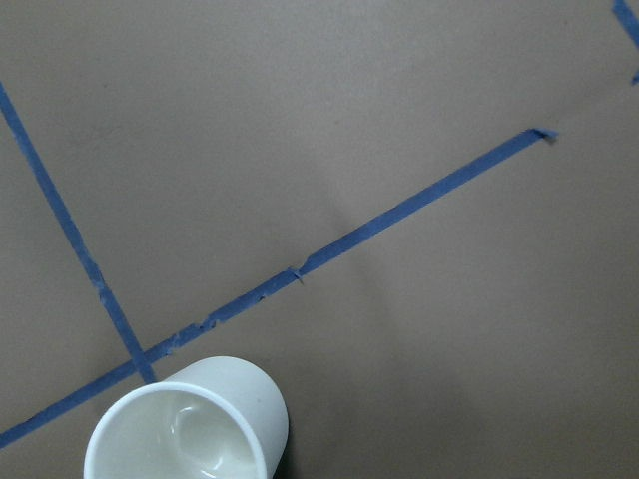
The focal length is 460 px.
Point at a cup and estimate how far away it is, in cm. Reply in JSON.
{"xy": [214, 421], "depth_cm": 30.4}
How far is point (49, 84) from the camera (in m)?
0.34
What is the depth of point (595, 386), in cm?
28.9
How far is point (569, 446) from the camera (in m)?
0.29
